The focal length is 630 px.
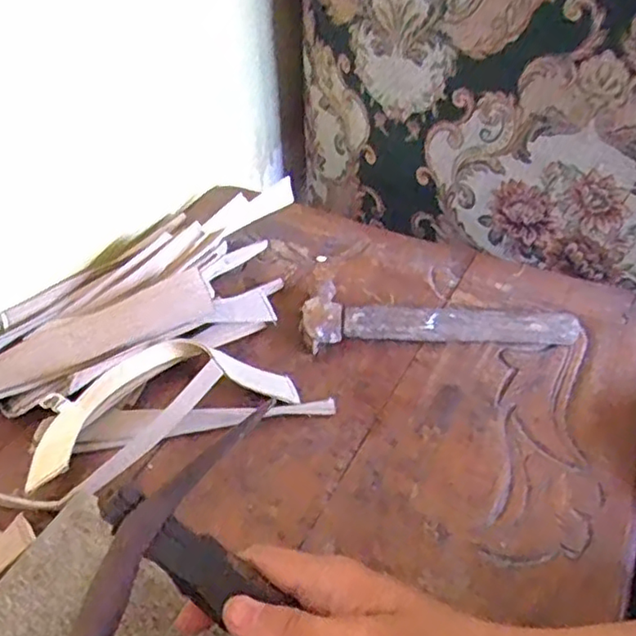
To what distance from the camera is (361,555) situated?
36.4 centimetres

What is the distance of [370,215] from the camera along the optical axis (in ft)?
2.321

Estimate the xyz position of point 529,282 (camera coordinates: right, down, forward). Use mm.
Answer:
(184, -31, 553)

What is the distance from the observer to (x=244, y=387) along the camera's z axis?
17.35 inches

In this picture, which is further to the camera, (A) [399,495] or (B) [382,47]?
(B) [382,47]

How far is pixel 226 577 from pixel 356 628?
0.059 meters

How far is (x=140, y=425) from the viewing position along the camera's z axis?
1.400 ft

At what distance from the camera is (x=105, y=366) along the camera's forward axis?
44.1 cm

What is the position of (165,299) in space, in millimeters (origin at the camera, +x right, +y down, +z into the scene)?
(-115, -14, 479)

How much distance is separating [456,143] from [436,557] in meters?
0.374

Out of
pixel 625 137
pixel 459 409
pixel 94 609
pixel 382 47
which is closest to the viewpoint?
pixel 94 609

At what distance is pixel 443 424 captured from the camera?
43.4cm

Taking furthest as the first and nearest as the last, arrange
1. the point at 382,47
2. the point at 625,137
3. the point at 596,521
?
the point at 382,47 > the point at 625,137 > the point at 596,521

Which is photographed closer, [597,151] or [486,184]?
[597,151]

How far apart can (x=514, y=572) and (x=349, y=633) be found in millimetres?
158

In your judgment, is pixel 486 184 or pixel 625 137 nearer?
pixel 625 137

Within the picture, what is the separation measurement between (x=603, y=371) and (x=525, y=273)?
0.122 metres

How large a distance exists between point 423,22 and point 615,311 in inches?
11.37

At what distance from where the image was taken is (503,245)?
60.7 centimetres

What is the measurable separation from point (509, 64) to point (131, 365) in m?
0.378

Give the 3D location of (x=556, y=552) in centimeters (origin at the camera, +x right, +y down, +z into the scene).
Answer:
(13.8, 13.6, 36.8)

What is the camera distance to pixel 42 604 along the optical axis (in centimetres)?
32.7

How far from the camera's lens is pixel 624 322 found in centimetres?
51.2
